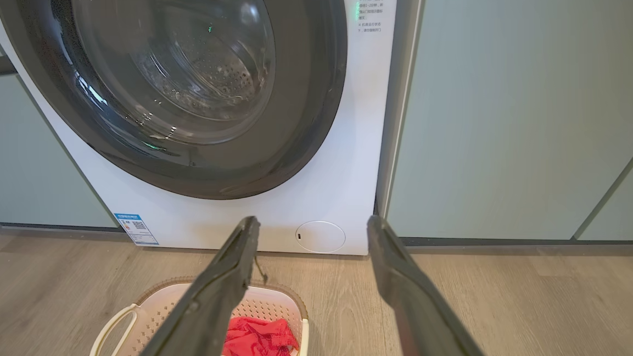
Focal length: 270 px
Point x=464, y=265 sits 642 millimetres from the camera.
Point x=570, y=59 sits 377 millimetres from the camera.
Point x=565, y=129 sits 441 millimetres from the camera.
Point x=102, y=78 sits 424 millimetres from the camera.
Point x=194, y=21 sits 377 millimetres from the camera.
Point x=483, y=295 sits 578 millimetres from the camera.
